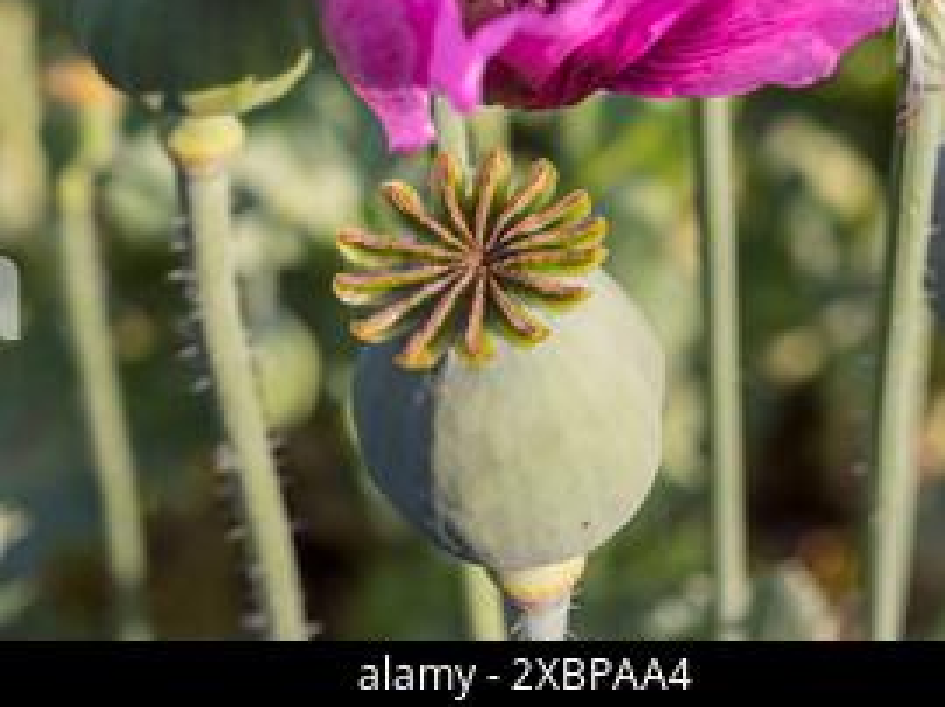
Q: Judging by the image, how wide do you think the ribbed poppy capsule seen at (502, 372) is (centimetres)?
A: 3.7
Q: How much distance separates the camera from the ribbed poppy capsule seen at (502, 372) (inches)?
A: 15.5
